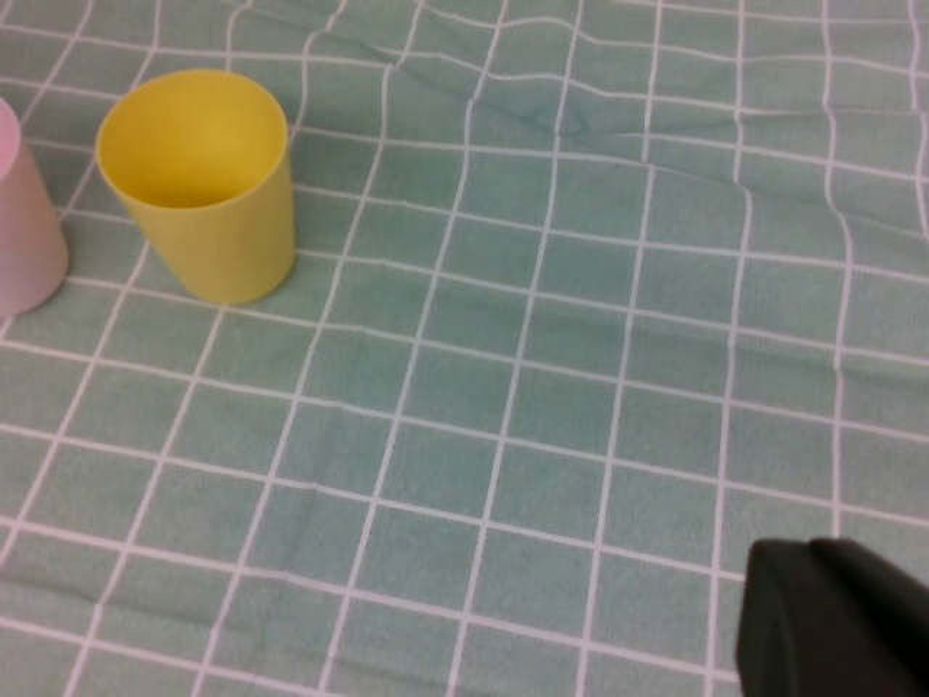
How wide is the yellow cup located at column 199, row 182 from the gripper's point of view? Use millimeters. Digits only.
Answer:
74
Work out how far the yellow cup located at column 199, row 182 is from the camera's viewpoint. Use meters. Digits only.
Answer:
0.419
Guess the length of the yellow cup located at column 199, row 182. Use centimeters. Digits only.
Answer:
10.4
